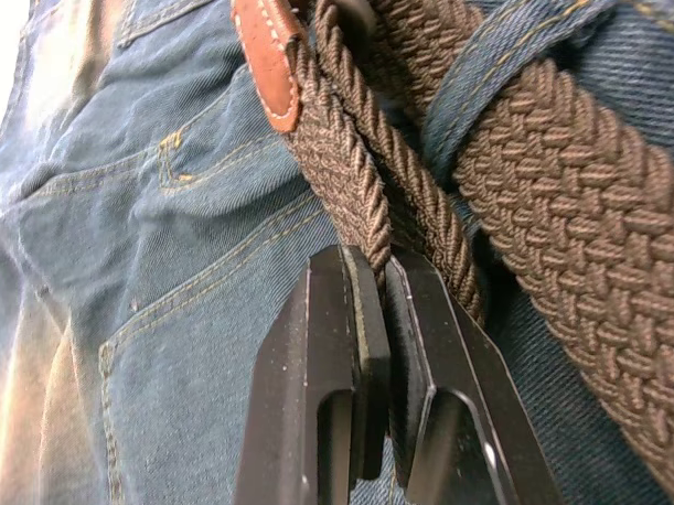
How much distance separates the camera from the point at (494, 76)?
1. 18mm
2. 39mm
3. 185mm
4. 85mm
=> 4
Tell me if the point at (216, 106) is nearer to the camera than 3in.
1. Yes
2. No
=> 2
